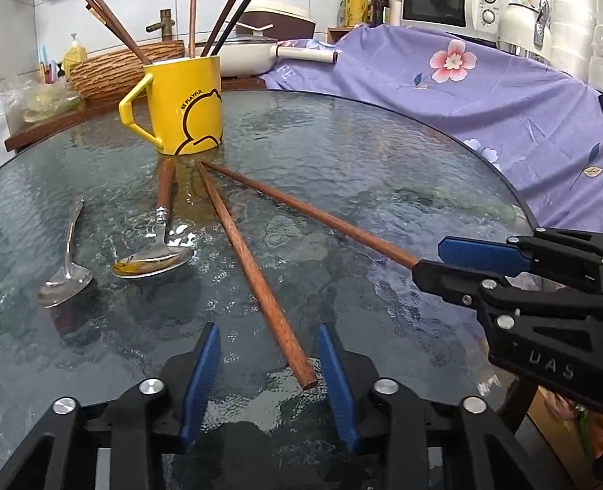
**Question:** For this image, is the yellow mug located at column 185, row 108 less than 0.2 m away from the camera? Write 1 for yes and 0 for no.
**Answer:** 0

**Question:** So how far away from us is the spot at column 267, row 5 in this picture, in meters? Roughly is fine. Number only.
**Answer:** 0.86

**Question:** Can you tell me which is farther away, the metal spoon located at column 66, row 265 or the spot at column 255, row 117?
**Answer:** spot at column 255, row 117

